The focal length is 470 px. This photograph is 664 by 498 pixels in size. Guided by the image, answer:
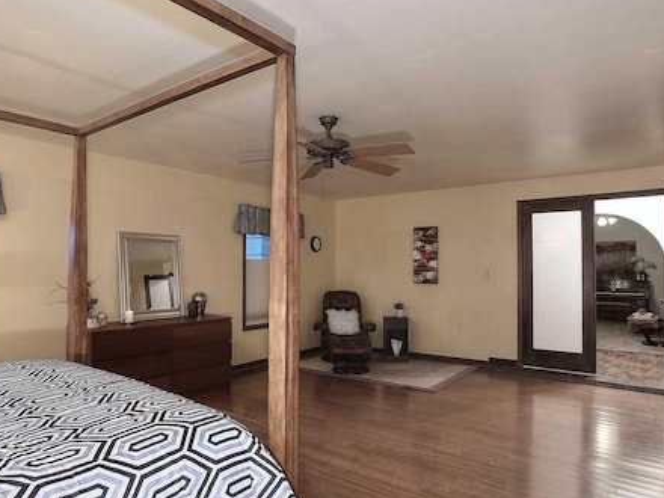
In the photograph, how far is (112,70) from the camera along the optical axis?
2621 mm

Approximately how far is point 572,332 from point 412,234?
7.83ft

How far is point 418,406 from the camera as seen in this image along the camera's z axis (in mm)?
4515

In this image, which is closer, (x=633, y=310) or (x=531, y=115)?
(x=531, y=115)

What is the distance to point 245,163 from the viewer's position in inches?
195

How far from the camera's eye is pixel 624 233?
10.3m

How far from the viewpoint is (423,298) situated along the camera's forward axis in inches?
272

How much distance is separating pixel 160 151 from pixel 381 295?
408cm

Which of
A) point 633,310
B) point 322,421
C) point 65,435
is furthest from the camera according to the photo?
point 633,310

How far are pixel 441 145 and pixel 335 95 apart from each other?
163 cm

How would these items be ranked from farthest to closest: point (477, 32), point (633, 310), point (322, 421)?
point (633, 310) > point (322, 421) > point (477, 32)

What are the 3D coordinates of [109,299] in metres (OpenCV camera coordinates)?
(-2.22, 0.51, 4.46)

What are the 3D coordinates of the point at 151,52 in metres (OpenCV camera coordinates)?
(-0.97, -1.05, 2.43)

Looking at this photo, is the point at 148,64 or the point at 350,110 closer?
the point at 148,64

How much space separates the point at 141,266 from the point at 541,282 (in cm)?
481

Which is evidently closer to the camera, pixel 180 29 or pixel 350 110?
pixel 180 29

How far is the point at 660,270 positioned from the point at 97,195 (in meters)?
10.2

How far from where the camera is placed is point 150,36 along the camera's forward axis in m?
2.27

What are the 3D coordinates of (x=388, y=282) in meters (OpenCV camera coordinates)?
(0.84, 0.53, 7.20)

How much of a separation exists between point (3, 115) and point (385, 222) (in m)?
5.36

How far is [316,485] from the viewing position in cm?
282

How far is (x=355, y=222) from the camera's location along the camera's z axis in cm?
753

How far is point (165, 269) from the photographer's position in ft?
16.3
